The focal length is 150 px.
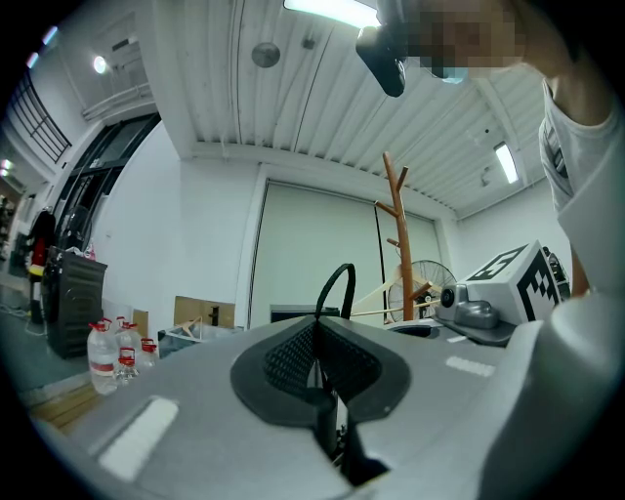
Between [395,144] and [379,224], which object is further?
[379,224]

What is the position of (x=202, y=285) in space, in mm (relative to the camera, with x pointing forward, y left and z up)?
(1166, 1055, -369)

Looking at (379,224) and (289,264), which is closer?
(289,264)

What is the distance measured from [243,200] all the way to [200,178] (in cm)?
66.1

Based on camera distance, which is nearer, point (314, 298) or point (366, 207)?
point (314, 298)

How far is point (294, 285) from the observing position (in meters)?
1.60

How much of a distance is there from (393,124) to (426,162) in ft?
2.91

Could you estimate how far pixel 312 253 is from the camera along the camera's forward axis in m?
1.76

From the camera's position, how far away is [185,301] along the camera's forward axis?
103.8 cm

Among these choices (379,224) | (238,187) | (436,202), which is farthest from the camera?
(436,202)

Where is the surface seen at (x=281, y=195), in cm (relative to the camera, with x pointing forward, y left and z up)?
(186.4, 44.0, 67.0)

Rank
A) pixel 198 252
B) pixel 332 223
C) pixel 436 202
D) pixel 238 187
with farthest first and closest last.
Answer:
1. pixel 436 202
2. pixel 332 223
3. pixel 238 187
4. pixel 198 252

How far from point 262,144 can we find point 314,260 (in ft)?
5.40

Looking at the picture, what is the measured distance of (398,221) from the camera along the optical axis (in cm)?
46.6

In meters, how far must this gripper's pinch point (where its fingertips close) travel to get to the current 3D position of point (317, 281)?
1.62

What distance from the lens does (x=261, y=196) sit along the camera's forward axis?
1.59 meters

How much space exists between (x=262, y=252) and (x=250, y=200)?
60.1cm

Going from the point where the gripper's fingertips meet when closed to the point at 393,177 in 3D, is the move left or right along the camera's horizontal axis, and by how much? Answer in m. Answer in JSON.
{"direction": "right", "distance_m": 0.295}

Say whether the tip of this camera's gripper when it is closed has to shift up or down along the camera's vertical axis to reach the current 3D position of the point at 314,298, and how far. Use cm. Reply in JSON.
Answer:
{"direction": "down", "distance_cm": 53.9}

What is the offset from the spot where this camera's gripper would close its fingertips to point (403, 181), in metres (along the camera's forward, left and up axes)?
(0.346, -0.308, 0.287)

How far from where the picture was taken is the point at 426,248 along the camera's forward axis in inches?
96.21

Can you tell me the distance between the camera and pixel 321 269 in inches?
68.65

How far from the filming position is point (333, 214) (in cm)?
201.0

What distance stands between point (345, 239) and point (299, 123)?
1526mm

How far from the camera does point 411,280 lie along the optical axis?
1.348ft

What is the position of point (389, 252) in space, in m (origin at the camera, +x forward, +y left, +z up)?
(2.122, -1.134, -0.092)

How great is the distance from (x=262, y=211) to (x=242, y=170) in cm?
58.6
